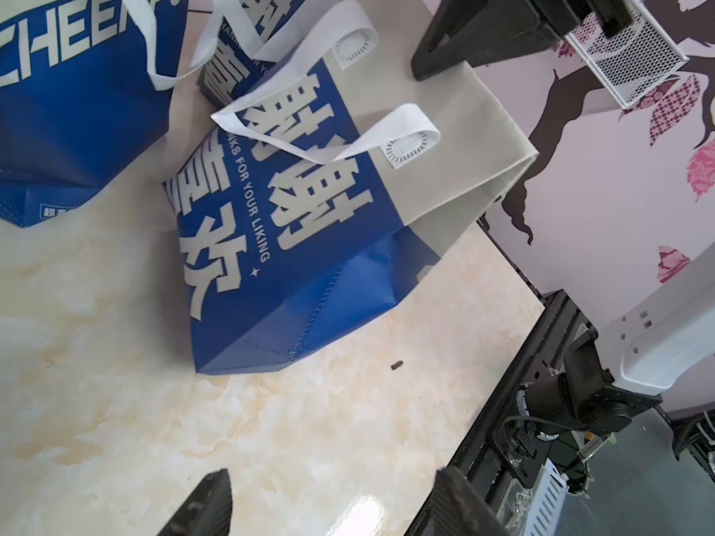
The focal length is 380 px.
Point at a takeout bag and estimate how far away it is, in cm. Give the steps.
Position in the image: (351, 166)
Edges: (189, 312), (467, 64)
Apparent size = sqrt((467 - 189)^2 + (312 - 64)^2) = 373 px
Actual size ≈ 23.7 cm
Depth = focal length * actual size / apparent size = 380 * 23.7 / 373 = 24.1 cm
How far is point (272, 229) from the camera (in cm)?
25.0
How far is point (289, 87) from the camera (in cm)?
26.9
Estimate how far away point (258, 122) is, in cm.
27.5
